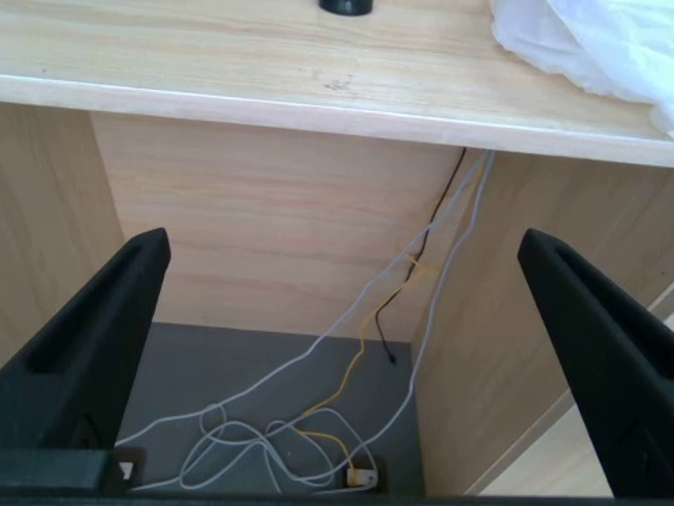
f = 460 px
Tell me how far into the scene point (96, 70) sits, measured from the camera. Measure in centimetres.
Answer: Around 30 centimetres.
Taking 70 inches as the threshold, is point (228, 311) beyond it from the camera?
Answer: No.
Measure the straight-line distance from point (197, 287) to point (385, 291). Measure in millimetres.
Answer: Straight line: 495 millimetres.
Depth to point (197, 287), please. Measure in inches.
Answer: Roughly 48 inches.
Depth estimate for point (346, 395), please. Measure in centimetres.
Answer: The camera is 124 centimetres from point (346, 395).
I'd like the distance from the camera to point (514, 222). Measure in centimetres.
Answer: Close to 80 centimetres.
